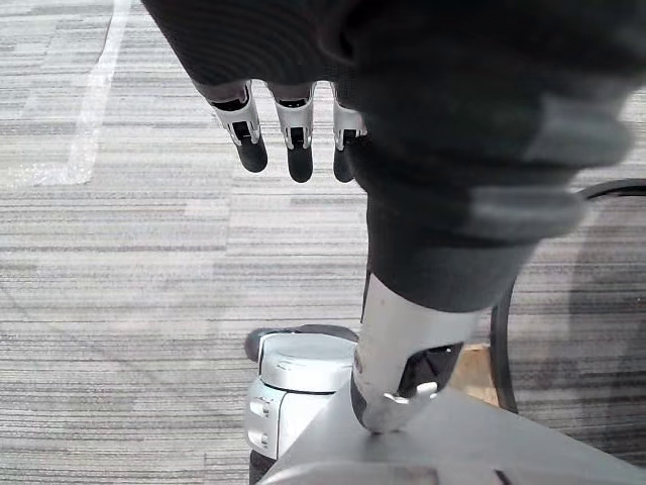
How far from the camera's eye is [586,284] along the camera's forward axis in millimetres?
561

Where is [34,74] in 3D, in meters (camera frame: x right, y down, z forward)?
(-0.681, -0.406, 0.689)

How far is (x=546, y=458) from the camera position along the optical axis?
120 millimetres

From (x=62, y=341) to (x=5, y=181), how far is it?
0.360m

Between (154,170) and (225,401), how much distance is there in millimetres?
467

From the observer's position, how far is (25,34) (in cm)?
73.0

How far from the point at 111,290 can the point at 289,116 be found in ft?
1.831

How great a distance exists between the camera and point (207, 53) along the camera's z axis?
0.081 metres

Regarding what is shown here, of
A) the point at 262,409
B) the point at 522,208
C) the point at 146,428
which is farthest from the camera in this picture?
the point at 146,428

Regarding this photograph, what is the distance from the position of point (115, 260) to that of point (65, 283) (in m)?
0.092

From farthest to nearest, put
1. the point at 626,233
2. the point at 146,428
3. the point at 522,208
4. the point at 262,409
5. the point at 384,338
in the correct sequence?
the point at 626,233
the point at 146,428
the point at 262,409
the point at 384,338
the point at 522,208

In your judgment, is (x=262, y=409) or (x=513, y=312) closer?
(x=262, y=409)

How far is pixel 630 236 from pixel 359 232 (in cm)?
52.7

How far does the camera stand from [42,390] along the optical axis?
0.496 meters

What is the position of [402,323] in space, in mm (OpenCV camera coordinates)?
(19, 19, 81)

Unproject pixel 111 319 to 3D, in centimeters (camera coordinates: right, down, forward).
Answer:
(-38.2, 11.7, 53.0)

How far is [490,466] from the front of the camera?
0.357 ft

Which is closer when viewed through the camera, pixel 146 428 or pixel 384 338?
pixel 384 338

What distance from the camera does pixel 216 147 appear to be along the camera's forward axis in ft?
2.121

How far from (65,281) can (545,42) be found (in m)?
0.722

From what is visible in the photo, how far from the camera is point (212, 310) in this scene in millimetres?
539

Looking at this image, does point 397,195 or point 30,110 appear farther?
point 30,110

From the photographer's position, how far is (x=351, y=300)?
1.808 feet
